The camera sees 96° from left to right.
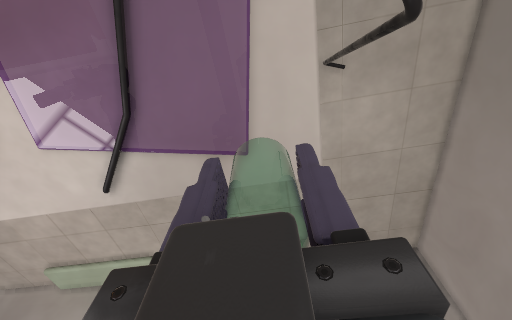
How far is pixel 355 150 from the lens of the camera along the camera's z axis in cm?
116.7

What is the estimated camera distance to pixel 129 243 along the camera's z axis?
1562 mm

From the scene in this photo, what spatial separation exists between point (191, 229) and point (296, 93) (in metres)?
0.26

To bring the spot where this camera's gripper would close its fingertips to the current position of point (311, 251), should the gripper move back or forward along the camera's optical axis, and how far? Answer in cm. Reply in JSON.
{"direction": "back", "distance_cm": 8.9}

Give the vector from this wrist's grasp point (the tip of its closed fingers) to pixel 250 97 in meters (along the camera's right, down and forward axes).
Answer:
(-0.010, -0.085, 0.133)

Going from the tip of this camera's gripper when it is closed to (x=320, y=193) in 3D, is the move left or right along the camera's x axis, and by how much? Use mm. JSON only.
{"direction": "right", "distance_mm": 26}

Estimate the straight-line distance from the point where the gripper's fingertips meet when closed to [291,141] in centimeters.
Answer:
17.4

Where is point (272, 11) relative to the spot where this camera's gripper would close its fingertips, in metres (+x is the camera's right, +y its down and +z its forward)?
(0.015, -0.163, 0.086)

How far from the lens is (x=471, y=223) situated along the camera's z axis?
1046mm

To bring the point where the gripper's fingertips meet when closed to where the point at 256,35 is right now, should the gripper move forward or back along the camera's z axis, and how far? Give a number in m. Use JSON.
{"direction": "forward", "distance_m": 0.097}

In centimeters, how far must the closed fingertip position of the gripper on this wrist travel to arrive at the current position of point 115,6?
23.2

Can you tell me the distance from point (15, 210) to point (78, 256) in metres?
1.62

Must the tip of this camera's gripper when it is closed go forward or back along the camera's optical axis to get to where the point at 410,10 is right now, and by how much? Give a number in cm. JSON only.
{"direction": "forward", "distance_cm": 7.7}

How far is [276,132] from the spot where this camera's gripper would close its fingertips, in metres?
0.17

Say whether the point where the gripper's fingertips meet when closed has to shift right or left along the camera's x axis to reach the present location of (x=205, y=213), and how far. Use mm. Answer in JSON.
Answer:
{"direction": "left", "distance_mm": 27}

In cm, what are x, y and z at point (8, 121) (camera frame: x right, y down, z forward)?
(-33.7, -5.2, 31.3)

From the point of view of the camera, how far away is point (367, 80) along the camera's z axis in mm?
990

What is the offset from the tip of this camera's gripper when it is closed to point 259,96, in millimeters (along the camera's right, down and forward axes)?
(2, -86, 133)

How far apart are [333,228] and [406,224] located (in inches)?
65.73

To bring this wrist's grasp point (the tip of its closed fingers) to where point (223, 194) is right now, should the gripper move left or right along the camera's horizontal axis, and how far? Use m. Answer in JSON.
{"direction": "left", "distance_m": 0.024}
